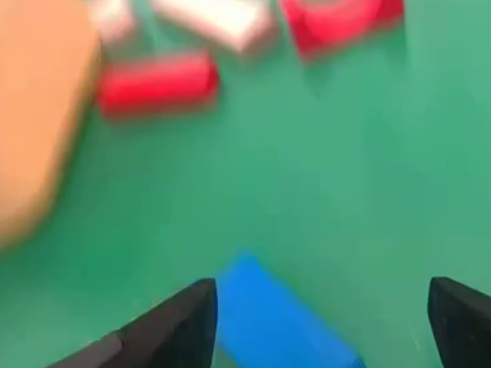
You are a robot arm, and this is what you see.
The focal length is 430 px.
Q: Which direction, right or left as seen in the image, should the blue block at pixel <299, 363> be nudged to get it closer to the red block at pixel <166, 83>?
A: left
Q: If I exchange the positions of the red block at pixel <166, 83> and the blue block at pixel <299, 363>, which way does the blue block at pixel <299, 363> travel in this photo, left or right?
A: left
